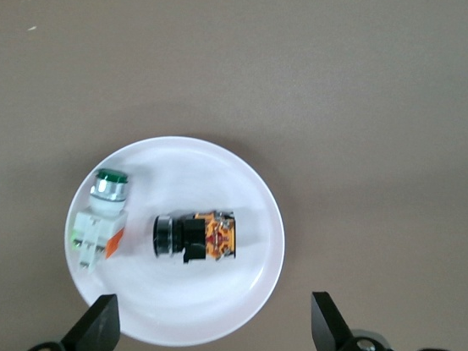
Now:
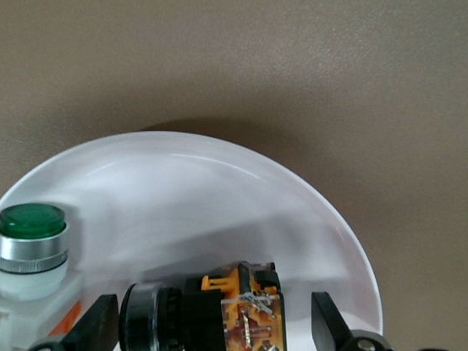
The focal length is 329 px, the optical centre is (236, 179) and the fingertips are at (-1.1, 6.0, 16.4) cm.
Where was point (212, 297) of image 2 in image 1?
[200, 221]
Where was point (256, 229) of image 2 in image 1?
[225, 193]
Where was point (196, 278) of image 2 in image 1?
[191, 215]
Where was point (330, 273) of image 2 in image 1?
[261, 217]
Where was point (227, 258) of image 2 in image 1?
[208, 207]
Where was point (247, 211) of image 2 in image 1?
[221, 182]
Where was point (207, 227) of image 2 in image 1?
[199, 189]
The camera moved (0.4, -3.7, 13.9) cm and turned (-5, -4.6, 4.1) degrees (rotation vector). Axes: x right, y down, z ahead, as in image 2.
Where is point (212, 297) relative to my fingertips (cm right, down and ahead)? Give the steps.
Same point in image 1: (200, 221)
Lens distortion: small
Corrected for the turn = (200, 221) rotated by (5, 4.6, -4.1) degrees = (229, 193)
Disparity in y = 193 - 297 = -104 px
Pixels from centre = 193 - 179 = 14 px
Depth = (focal length × move down - pixels from centre × move ahead) / disparity = (329 × (-3.7) - 14 × 13.9) / (-104) = (-1217.3 - 194.6) / (-104) = -1411.9 / (-104) = 13.6 cm
Right of the camera = (x - centre x) × depth / focal length = (212 - 236) × 13.6 / 329 = -1.0 cm
Down from the camera = (y - centre y) × depth / focal length = (297 - 179) × 13.6 / 329 = 4.9 cm
Offset = (right, down, depth) - fingertips = (-1.0, 4.9, 13.6) - (-1.1, 6.0, 16.4) = (0.1, -1.1, -2.8) cm
If I closed now, would that point be between the fingertips? maybe
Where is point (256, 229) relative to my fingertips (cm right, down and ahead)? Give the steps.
Same point in image 1: (225, 193)
Lens distortion: small
Corrected for the turn = (225, 193) rotated by (5, 4.6, -4.1) degrees = (251, 164)
Disparity in y = 164 - 229 = -65 px
Pixels from centre = 164 - 179 = -15 px
Depth = (focal length × move down - pixels from centre × move ahead) / disparity = (329 × (-3.7) - (-15) × 13.9) / (-65) = (-1217.3 - (-208.5)) / (-65) = -1008.8 / (-65) = 15.5 cm
Right of the camera = (x - centre x) × depth / focal length = (256 - 236) × 15.5 / 329 = 0.9 cm
Down from the camera = (y - centre y) × depth / focal length = (229 - 179) × 15.5 / 329 = 2.4 cm
Offset = (right, down, depth) - fingertips = (0.9, 2.4, 15.5) - (-1.1, 6.0, 16.4) = (2.0, -3.6, -0.9) cm
If I closed now, would that point be between the fingertips? no
